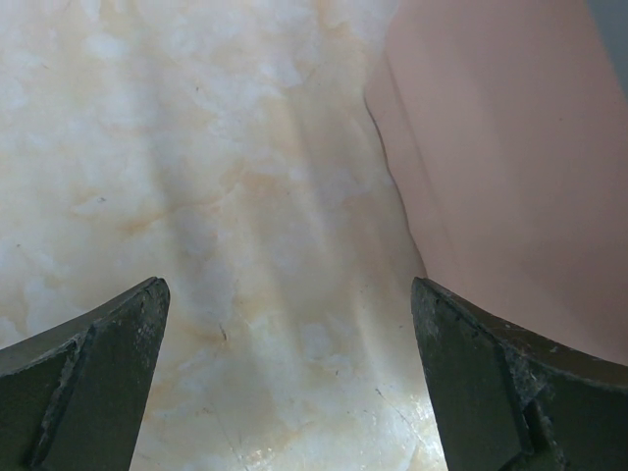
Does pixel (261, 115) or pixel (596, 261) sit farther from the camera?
Pixel (261, 115).
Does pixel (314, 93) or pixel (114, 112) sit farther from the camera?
Pixel (314, 93).
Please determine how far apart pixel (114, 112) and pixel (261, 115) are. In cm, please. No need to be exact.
Roughly 7 cm.
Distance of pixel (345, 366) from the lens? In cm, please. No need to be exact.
Roughly 19 cm.
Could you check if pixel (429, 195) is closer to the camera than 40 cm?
Yep.
